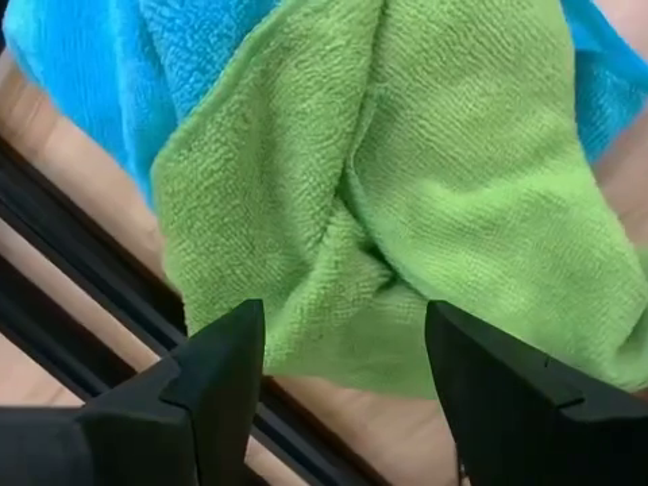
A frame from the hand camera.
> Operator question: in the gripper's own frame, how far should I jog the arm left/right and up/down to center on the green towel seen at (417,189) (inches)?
1.0 inches to the right and 0.9 inches up
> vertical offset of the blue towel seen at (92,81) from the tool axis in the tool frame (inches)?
2.3 inches up
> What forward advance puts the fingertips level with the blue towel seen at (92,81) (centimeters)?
roughly 7.5 centimeters
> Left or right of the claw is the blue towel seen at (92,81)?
left
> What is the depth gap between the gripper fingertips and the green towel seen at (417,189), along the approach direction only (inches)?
roughly 1.7 inches
